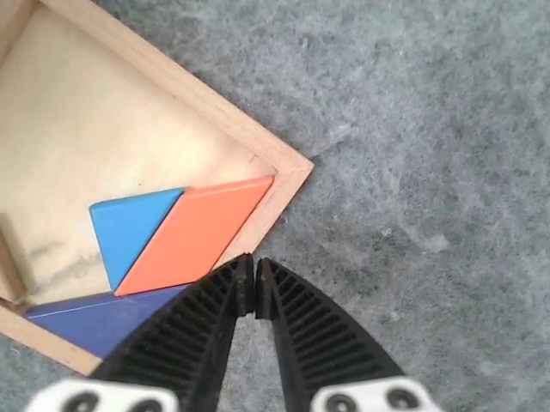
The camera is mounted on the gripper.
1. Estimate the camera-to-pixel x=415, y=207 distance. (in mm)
167 mm
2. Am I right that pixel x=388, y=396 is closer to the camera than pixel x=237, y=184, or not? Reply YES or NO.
YES
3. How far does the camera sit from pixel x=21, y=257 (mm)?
150 mm
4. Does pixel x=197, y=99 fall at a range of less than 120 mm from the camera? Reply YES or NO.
NO
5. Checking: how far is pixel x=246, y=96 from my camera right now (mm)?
150 mm
